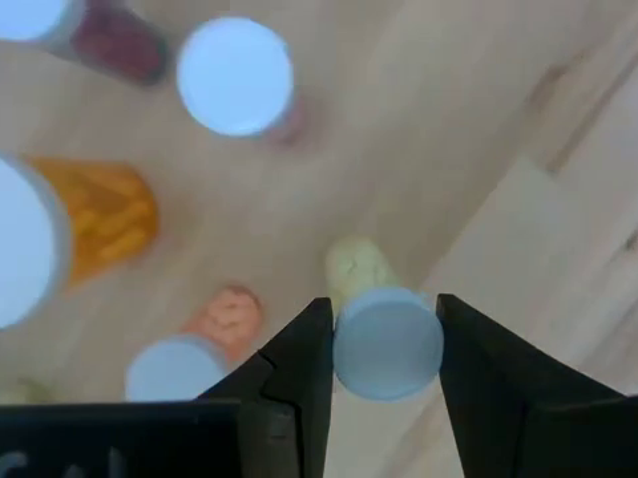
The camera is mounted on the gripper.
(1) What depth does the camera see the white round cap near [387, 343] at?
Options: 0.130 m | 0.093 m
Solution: 0.093 m
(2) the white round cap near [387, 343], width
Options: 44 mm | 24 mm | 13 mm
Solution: 24 mm
